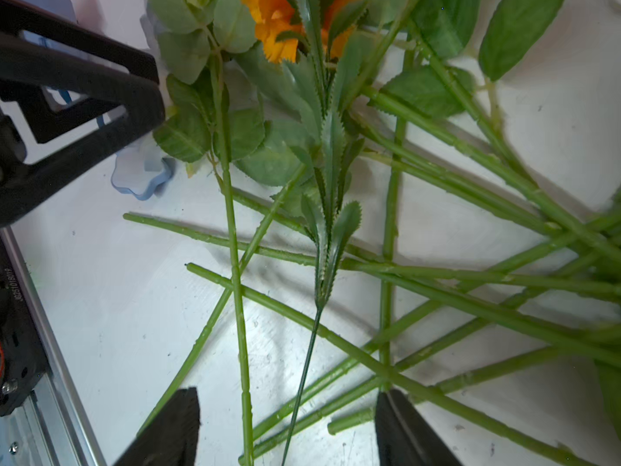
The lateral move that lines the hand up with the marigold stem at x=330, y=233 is 1.8 centimetres to the right.
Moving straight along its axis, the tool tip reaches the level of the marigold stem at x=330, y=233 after 7.2 centimetres.
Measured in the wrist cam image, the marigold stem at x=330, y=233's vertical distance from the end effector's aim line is 2.4 centimetres up.
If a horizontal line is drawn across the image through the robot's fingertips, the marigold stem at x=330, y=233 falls above it.
